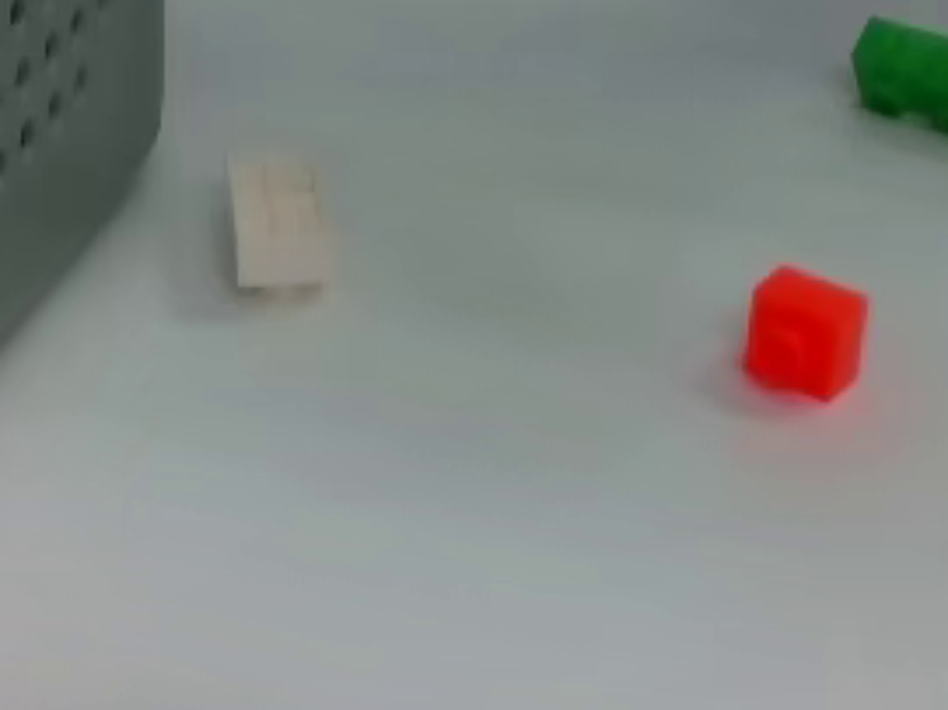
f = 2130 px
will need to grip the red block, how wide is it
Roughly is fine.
Probably around 2 cm.

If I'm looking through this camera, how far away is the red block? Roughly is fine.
It's 33 cm away.

